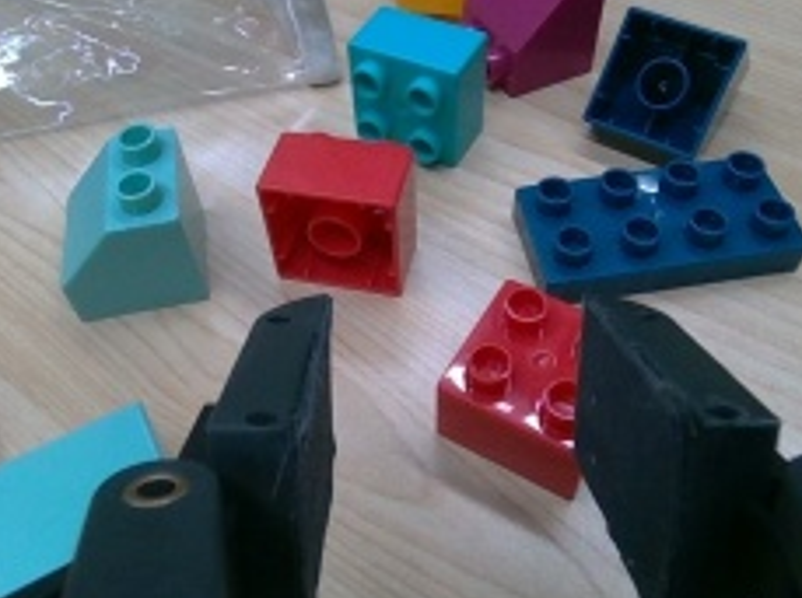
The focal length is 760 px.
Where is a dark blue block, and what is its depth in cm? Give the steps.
Location: (688, 222)
Endpoints: (526, 245), (789, 207)
Size in the image = √((789 − 526)² + (245 − 207)²) = 266 px
Actual size ≈ 6.3 cm
Distance from the camera = focal length × actual size ÷ size in the image = 760 × 6.3 ÷ 266 = 18.0 cm
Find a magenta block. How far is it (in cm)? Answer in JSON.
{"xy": [534, 5], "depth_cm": 21.3}
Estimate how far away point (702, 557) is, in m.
0.07
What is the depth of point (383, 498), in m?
0.15
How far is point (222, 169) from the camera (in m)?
0.21
